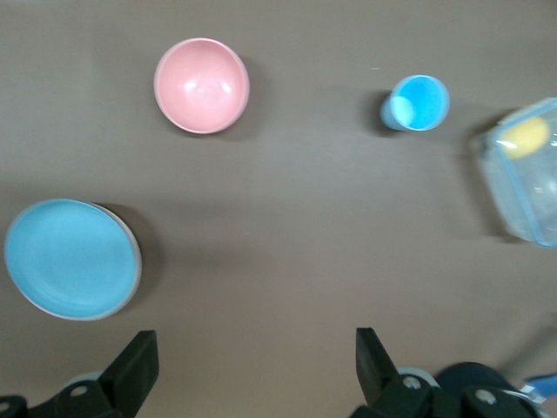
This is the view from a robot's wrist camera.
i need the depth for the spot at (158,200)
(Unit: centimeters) 56 centimeters
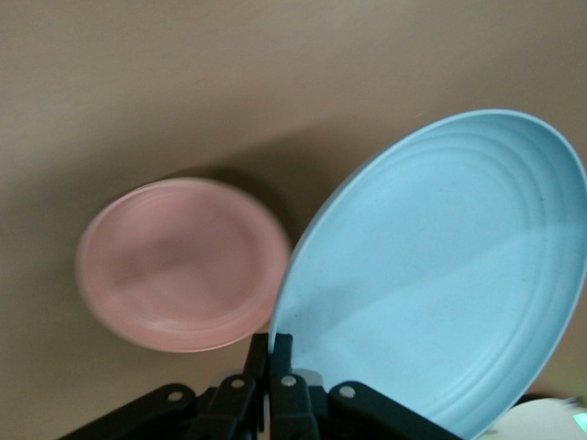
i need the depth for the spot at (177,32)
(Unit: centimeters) 29 centimeters
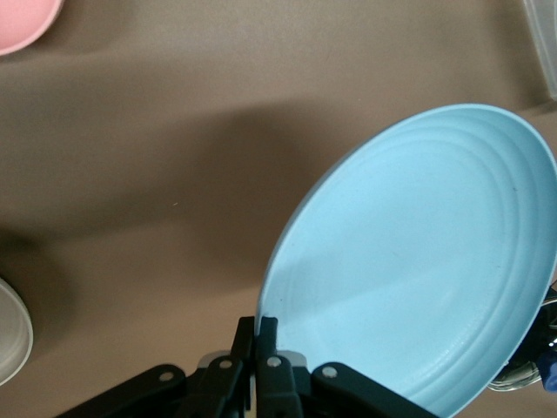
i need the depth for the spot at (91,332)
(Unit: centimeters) 39 centimeters
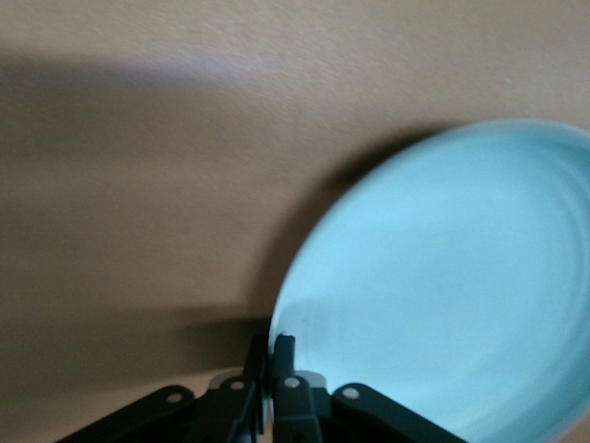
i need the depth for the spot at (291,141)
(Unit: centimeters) 13 centimeters
